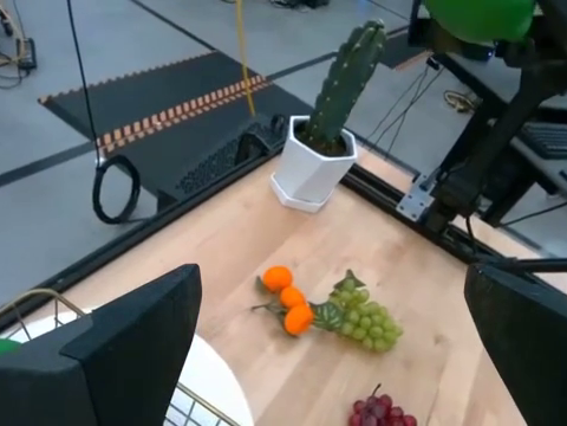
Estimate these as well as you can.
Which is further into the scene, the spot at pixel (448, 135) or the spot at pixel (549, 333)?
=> In this photo, of the spot at pixel (448, 135) and the spot at pixel (549, 333), the more distant one is the spot at pixel (448, 135).
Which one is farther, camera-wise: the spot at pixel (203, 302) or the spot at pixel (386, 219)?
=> Between the spot at pixel (203, 302) and the spot at pixel (386, 219), the more distant from the lens is the spot at pixel (386, 219).
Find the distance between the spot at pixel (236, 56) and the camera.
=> Measured from the camera, the spot at pixel (236, 56) is 3.16 m away.
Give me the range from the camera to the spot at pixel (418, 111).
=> The camera sees the spot at pixel (418, 111) at a depth of 3.37 m.
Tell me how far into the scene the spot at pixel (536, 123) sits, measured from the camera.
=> In this image, the depth of the spot at pixel (536, 123) is roughly 1.21 m.
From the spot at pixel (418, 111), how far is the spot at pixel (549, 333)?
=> The straight-line distance between the spot at pixel (418, 111) and the spot at pixel (549, 333) is 3.61 m.
